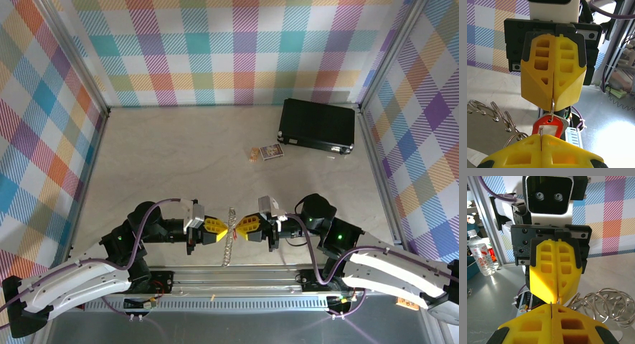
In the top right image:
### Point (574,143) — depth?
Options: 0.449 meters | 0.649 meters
0.449 meters

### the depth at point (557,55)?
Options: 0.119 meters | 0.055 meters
0.119 meters

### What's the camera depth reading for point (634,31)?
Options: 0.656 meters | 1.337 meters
0.656 meters

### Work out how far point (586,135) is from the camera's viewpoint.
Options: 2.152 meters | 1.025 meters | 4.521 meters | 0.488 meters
0.488 meters

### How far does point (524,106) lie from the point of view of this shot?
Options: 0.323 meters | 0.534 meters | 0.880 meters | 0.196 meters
0.534 meters

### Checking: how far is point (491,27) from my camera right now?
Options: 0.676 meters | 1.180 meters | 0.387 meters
0.676 meters

